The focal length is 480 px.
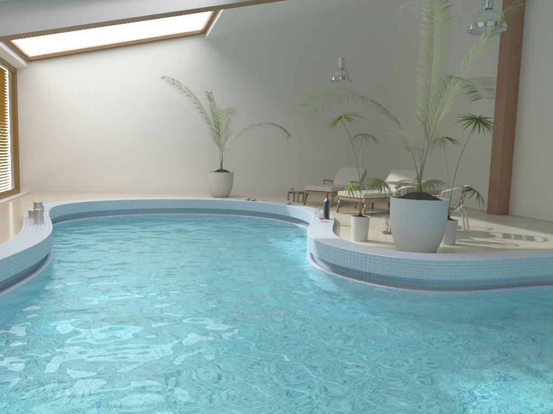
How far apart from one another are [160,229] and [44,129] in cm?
557

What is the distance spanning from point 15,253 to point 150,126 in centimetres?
840

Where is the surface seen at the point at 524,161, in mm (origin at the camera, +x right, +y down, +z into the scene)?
(4974, -906, 9620)

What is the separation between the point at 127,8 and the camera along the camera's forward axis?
7.52 metres

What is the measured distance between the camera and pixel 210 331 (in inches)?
143

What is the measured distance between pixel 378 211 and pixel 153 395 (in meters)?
8.01

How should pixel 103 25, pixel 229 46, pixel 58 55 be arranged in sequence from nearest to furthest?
1. pixel 103 25
2. pixel 58 55
3. pixel 229 46

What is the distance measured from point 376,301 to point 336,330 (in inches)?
36.5

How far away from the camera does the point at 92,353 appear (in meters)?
3.16

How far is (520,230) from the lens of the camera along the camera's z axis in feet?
25.2

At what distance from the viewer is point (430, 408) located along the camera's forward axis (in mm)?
2589

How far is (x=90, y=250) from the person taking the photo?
6.46 metres

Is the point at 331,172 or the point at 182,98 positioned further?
the point at 331,172

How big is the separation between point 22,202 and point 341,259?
285 inches

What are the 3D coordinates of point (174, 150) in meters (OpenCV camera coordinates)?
(-2.74, -1.52, 12.80)

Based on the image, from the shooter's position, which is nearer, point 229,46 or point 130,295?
point 130,295

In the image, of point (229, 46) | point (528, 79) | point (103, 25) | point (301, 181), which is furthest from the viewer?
point (301, 181)

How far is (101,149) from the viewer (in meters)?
12.3

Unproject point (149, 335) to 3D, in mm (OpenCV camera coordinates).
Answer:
(-927, 943, 3507)

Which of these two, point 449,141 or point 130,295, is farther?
point 449,141

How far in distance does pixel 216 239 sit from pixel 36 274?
298 centimetres

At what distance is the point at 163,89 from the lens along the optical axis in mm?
12561

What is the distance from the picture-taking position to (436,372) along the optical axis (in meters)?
3.03
